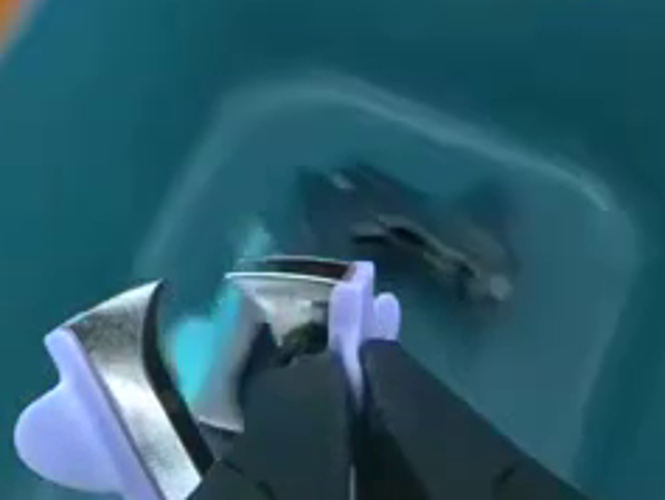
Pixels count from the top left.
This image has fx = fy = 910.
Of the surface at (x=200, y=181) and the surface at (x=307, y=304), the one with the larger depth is the surface at (x=200, y=181).
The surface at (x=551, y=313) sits 21.5cm from the camera.
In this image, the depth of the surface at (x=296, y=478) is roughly 7.1cm.
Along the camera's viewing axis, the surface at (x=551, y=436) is 20.2cm out.
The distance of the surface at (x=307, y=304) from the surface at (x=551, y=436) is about 10.5cm.
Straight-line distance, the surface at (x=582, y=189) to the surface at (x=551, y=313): 3.3cm.
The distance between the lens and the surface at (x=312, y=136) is 23.8cm.
